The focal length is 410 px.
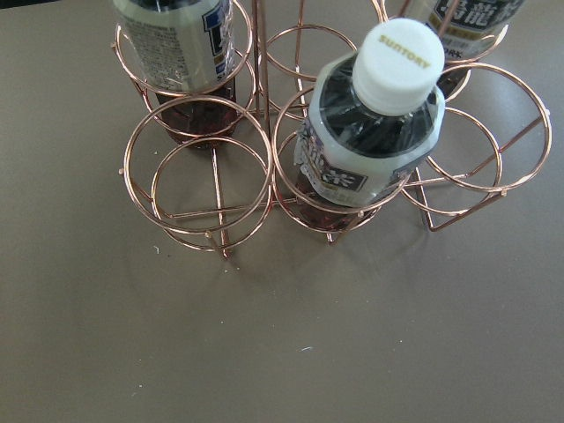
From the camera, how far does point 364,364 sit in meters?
0.325

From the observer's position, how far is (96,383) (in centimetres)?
31.5

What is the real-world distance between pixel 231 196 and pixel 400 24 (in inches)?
9.15

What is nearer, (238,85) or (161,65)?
(161,65)

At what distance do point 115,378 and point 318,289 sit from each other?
173mm

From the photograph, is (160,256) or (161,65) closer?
(161,65)

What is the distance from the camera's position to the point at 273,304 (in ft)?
1.097

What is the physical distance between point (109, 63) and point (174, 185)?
0.138 m

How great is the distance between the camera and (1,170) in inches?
13.98

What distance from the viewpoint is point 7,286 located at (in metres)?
0.331

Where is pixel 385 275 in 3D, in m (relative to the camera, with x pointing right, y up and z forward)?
(0.086, -0.051, 0.343)

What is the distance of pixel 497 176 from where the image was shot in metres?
0.306

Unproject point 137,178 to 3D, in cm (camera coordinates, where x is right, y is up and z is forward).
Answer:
(-12.7, 3.1, 35.8)

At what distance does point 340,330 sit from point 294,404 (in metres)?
0.066

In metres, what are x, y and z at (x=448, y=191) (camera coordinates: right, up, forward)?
(0.147, 0.020, 0.364)

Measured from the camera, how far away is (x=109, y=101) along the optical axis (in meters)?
0.375

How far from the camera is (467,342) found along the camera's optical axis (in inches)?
13.06

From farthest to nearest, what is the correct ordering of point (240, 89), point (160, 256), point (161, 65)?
point (240, 89) > point (160, 256) > point (161, 65)

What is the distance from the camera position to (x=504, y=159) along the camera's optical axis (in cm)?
37.4

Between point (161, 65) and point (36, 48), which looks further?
point (36, 48)

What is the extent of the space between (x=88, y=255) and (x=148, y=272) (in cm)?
5.2

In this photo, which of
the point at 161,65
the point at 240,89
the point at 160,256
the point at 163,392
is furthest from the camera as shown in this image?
the point at 240,89

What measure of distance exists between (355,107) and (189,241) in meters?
0.217
